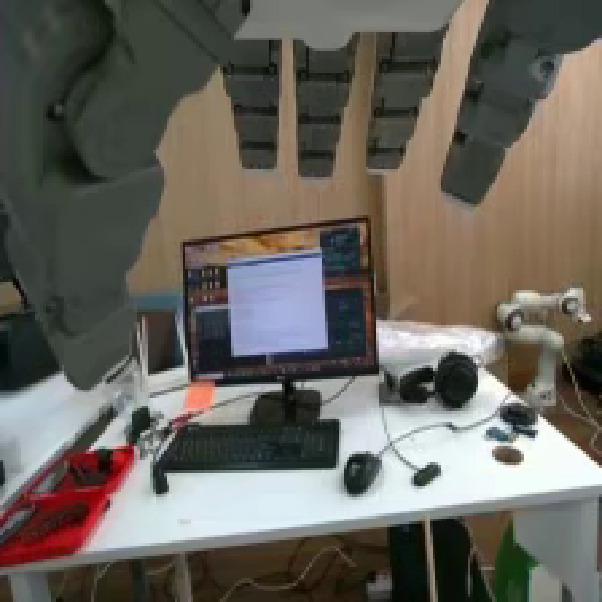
please estimate depth for the white tabletop seen at 288,511
Measure in m. Use a full sentence. Seen from the camera, the white tabletop seen at 288,511 lies at a depth of 0.711 meters.
What's the depth of pixel 530,372 in this frame in m? Tell me briefly. Measured from the camera, pixel 530,372 is 2.705 meters away.
How far back from the lens is pixel 439,130 in m? Tell me briefly. Pixel 439,130 lies at roughly 2.382 meters from the camera.
Depth to pixel 275,447, please. Measure in m. Tell me briefly. The camera's distance to pixel 275,447 comes out to 0.883 meters.
I want to know how far pixel 345,401 is from the camera. Measure in m. Tell me briefly. Pixel 345,401 is at a depth of 1.070 meters.
